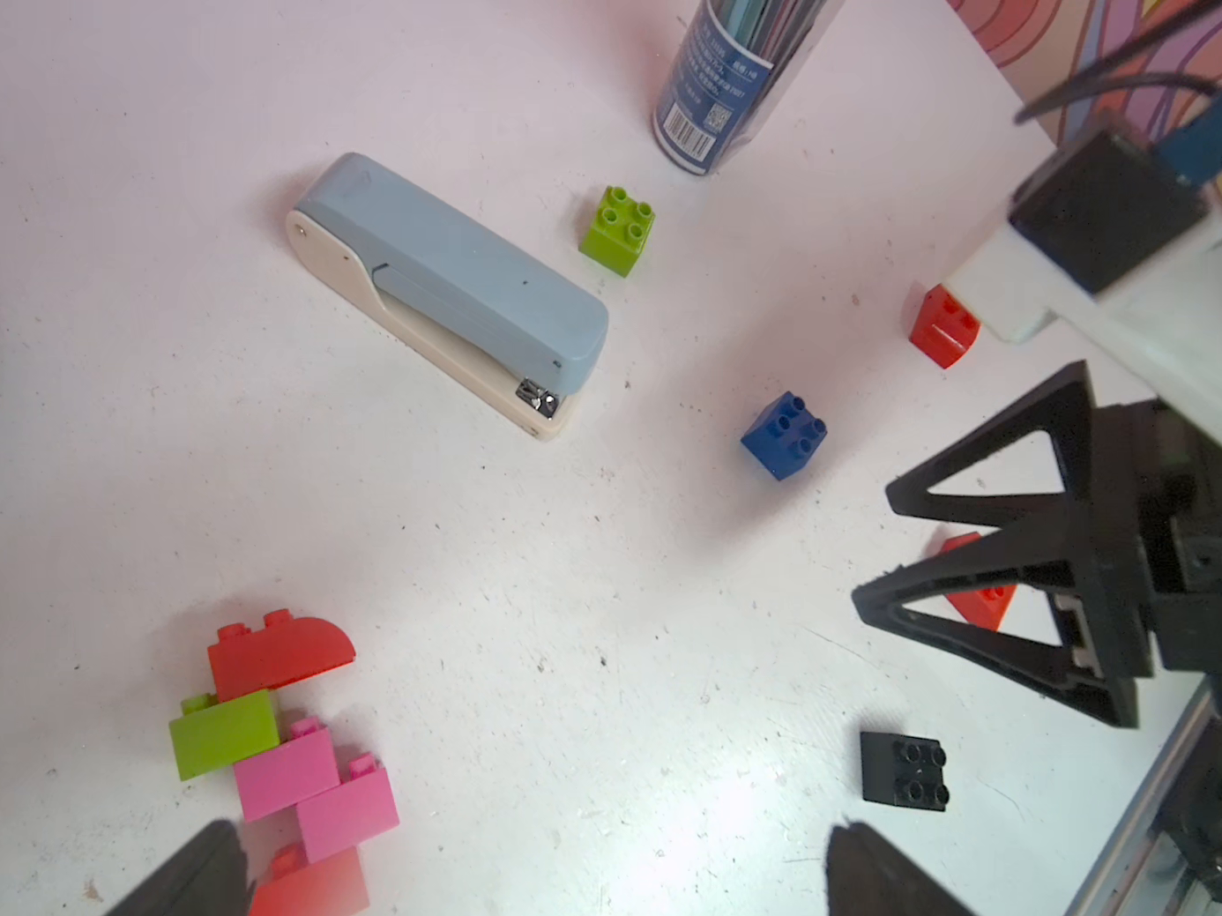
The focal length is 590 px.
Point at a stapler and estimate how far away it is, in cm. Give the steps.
Position in the image: (459, 292)
Edge pixels: (305, 194), (587, 382)
Size in pixels = √((587 - 305)² + (382 - 194)²) = 339 px
True size ≈ 14.0 cm
Distance from the camera = focal length × true size / size in pixels = 590 × 14.0 / 339 = 24.4 cm
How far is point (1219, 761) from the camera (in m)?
0.36
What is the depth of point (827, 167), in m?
0.41
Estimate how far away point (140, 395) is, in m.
0.25
